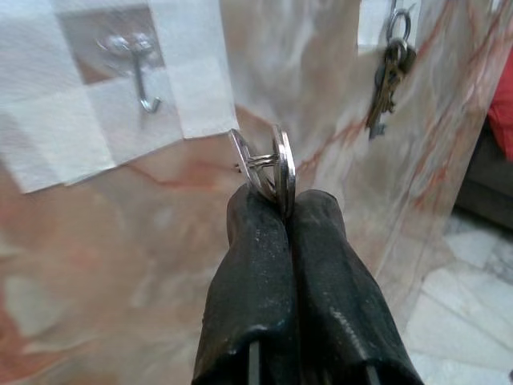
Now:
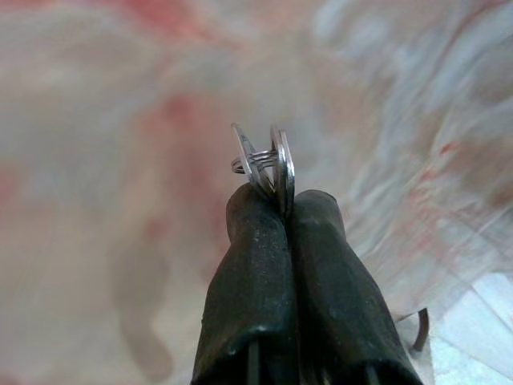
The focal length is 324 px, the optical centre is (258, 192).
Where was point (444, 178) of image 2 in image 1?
hidden
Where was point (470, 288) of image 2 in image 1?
[421, 292]
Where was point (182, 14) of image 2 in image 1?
[35, 368]
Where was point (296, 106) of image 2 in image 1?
[146, 345]
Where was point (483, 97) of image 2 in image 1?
hidden
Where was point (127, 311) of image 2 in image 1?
out of view
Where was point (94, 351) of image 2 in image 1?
out of view
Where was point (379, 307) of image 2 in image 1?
on the gripper
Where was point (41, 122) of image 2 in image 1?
out of view
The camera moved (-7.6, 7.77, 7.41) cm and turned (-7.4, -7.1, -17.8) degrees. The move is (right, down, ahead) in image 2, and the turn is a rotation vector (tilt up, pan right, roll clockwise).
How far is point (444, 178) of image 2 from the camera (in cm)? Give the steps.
Match in image 1: hidden, so can't triangulate
Depth by eye ~ 23.7 cm
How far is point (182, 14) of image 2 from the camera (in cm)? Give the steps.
Match in image 1: (35, 368)
Lens distortion: small
Without the rotation = (35, 368) rotated by (7.4, 7.1, 17.8) degrees = (66, 247)
Disparity in y = 247 - 14 = 233 px
Pixels from centre = 247 - 192 = 55 px
Depth = (focal length * move down - pixels from centre * move ahead) / disparity = (324 * 7.77 - 55 * 7.41) / 233 = (2517.48 - 407.55) / 233 = 2109.93 / 233 = 9.1 cm
